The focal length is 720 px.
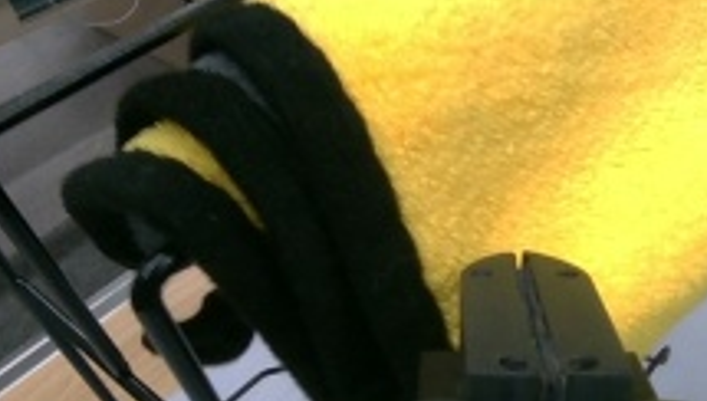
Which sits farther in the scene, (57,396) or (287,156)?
(57,396)

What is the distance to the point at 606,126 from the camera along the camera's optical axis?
12.9 centimetres

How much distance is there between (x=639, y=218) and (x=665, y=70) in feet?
0.10

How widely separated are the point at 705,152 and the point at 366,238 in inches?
2.74

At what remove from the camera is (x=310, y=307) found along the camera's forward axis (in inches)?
4.53

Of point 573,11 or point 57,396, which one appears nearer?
point 573,11

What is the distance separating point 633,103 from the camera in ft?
0.43

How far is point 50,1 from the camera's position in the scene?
1.38 meters

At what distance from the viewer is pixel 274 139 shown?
0.11 meters

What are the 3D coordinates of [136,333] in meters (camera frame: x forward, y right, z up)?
(0.455, -0.133, -0.083)

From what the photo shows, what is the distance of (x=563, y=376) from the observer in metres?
0.06

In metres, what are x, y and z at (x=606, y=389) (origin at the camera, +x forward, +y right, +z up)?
(0.063, 0.024, -0.018)

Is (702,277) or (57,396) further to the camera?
(57,396)

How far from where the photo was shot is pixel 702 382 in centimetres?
36.0

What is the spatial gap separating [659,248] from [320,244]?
0.06 meters

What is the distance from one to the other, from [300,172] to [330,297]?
2.0 cm

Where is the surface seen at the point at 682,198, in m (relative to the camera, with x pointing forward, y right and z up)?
(0.128, 0.062, 0.001)

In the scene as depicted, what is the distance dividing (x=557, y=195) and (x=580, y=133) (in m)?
0.01

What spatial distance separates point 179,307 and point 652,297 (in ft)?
1.26

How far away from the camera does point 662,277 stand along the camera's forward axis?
12.1 centimetres

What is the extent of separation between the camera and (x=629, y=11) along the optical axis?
0.424 feet
